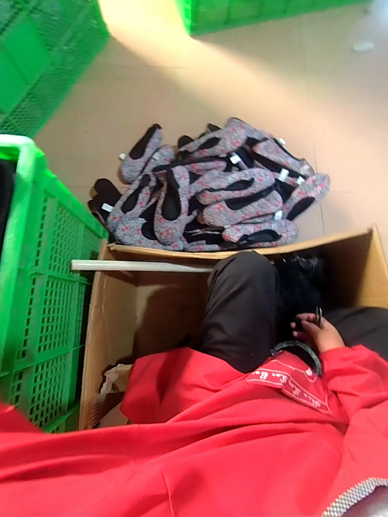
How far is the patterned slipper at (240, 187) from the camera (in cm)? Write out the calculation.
Edges: (196, 195), (274, 176)
Physical size across the view: about 26.4 cm
Size in the image = sqrt((274 - 196)^2 + (195 - 176)^2) = 80 px
Focal length: about 240 px
Distance from the camera = focal length * physical size / size in the image = 240 * 26.4 / 80 = 79.2 cm
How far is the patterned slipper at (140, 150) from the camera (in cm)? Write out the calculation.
Edges: (161, 128), (120, 178)
Physical size across the view: about 25.6 cm
Size in the image = sqrt((161 - 120)^2 + (178 - 128)^2) = 65 px
Distance from the camera = focal length * physical size / size in the image = 240 * 25.6 / 65 = 94.5 cm
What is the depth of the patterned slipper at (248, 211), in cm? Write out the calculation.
Edges: (199, 221), (281, 198)
Physical size across the view: about 27.8 cm
Size in the image = sqrt((281 - 199)^2 + (221 - 198)^2) = 85 px
Distance from the camera = focal length * physical size / size in the image = 240 * 27.8 / 85 = 78.5 cm
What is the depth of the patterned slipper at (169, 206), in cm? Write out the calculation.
Edges: (175, 166), (170, 245)
Physical size across the view: about 26.4 cm
Size in the image = sqrt((175 - 170)^2 + (245 - 166)^2) = 79 px
Distance from the camera = focal length * physical size / size in the image = 240 * 26.4 / 79 = 80.2 cm
